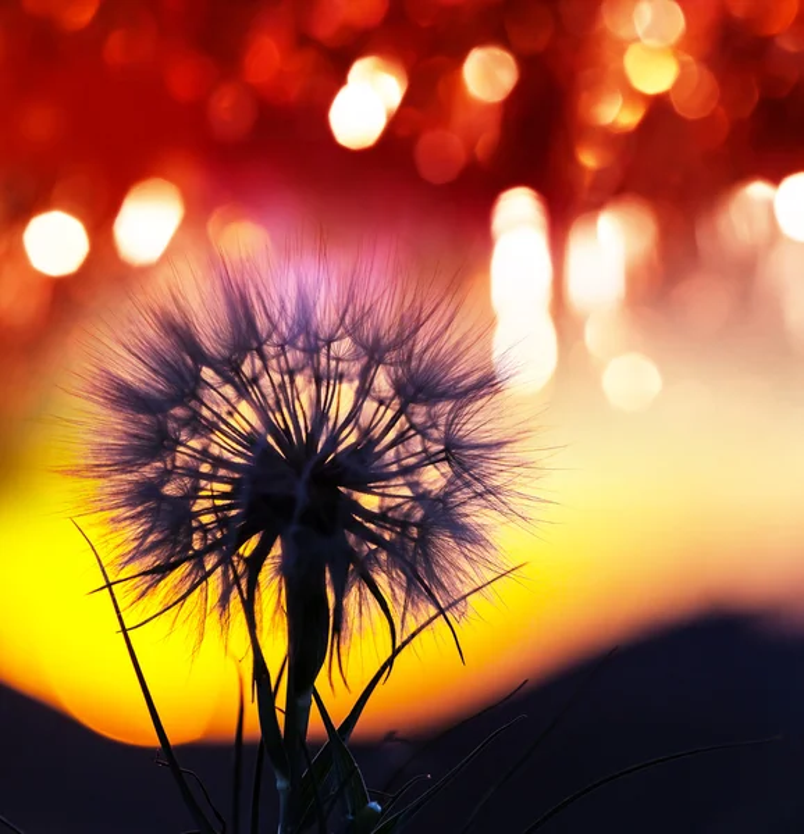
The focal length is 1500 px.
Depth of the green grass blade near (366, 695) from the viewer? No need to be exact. About 23 cm from the camera.
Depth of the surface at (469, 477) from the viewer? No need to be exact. About 25 cm from the camera.
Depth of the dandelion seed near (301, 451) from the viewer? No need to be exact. About 24 cm from the camera.
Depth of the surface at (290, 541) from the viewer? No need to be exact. About 22 cm from the camera.
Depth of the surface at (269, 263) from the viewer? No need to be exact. About 25 cm from the camera.
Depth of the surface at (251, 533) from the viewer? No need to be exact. About 23 cm from the camera.
